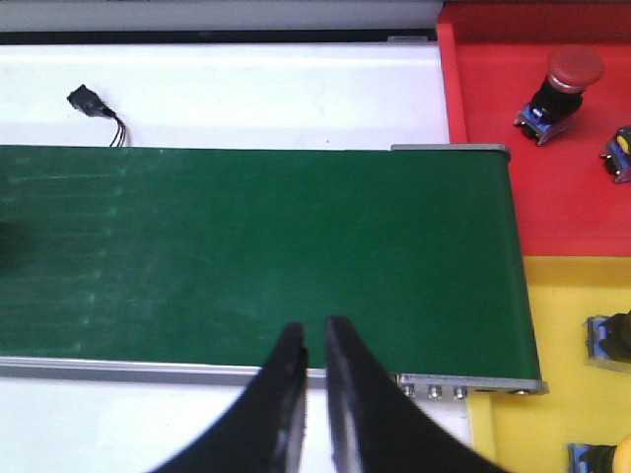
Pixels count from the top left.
In the real scene, the surface at 129,420 and the red plastic tray at 552,186 are separated by 349mm, point to point.
Between the yellow plastic tray at 552,325 and the surface at 526,75, the one that comes first in depth is the yellow plastic tray at 552,325.
The direct distance between the surface at 29,85 and the yellow plastic tray at 552,325 works out to 495mm.
